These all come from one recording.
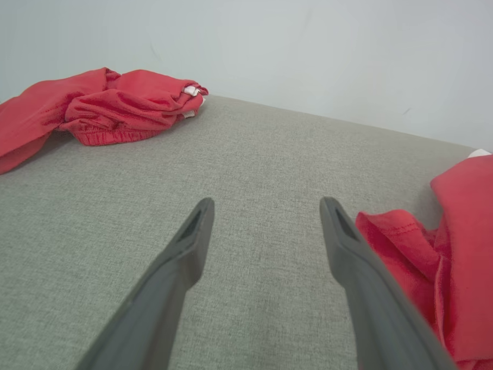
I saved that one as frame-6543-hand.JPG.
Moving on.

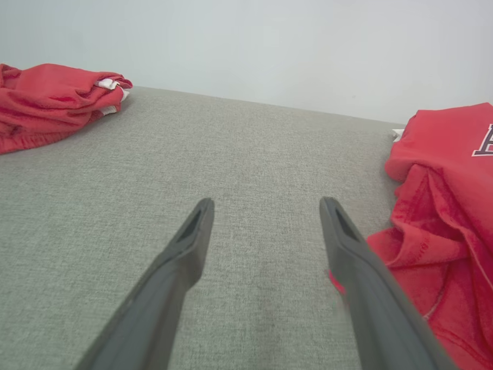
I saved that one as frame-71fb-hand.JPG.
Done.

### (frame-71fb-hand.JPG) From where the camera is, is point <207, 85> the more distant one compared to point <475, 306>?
yes

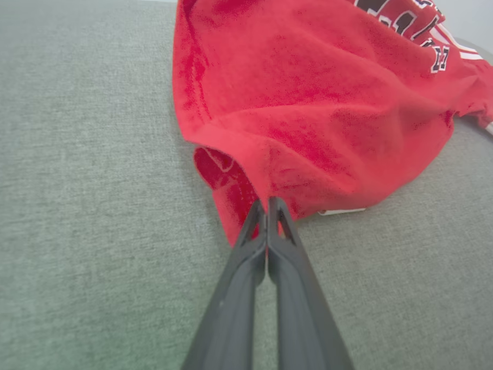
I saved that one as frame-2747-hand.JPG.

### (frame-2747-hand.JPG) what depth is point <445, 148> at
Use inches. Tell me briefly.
Looks like 8 inches.

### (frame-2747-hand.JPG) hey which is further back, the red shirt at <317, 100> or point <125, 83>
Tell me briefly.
Farther: point <125, 83>

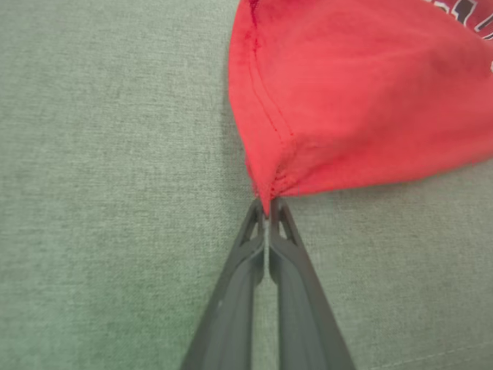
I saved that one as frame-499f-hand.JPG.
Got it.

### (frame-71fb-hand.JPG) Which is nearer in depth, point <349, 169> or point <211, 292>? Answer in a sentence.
Point <211, 292> is nearer the lens.

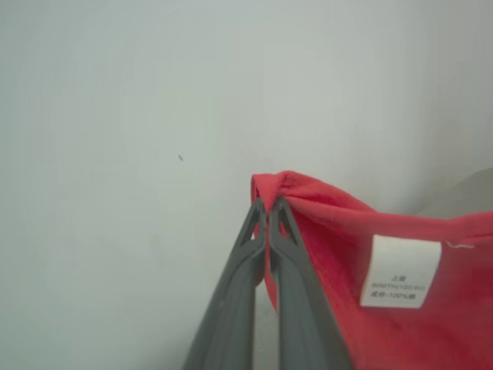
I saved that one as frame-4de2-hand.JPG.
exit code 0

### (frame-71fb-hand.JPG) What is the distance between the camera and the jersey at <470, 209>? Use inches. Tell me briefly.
Close to 7 inches.

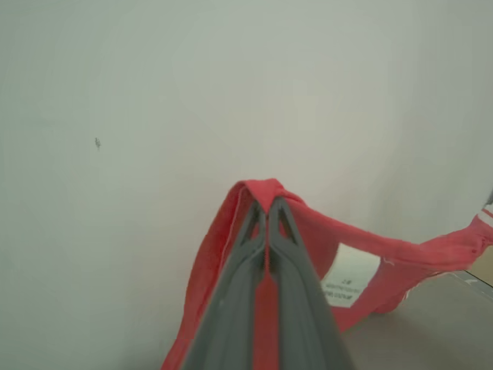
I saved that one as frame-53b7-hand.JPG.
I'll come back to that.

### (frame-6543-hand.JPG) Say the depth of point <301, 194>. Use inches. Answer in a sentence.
The camera is 10 inches from point <301, 194>.

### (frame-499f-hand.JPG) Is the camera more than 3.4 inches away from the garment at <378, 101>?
yes

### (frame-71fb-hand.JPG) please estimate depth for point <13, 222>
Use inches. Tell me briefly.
Estimated at 7 inches.

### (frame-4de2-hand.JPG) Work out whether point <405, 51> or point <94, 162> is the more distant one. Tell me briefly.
Point <405, 51>, I'd say.

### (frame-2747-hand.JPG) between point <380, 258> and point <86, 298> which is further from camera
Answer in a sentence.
It's point <380, 258>.

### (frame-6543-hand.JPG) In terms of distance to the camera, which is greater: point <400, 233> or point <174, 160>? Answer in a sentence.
That's point <174, 160>.

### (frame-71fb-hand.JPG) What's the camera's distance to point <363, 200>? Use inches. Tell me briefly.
Estimated at 9 inches.

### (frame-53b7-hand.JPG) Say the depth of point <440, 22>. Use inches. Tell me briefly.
Estimated at 19 inches.

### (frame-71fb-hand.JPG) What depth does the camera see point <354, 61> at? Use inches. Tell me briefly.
22 inches from the camera.

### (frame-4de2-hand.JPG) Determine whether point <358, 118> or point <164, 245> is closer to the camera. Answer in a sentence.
Point <164, 245> is closest.

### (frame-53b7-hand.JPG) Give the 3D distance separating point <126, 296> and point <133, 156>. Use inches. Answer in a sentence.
The distance is about 7 inches.

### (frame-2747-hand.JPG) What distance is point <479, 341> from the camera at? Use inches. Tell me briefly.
Estimated at 5 inches.

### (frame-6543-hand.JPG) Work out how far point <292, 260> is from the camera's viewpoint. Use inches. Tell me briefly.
Roughly 8 inches.

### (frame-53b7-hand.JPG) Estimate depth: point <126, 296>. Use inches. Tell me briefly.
Close to 13 inches.

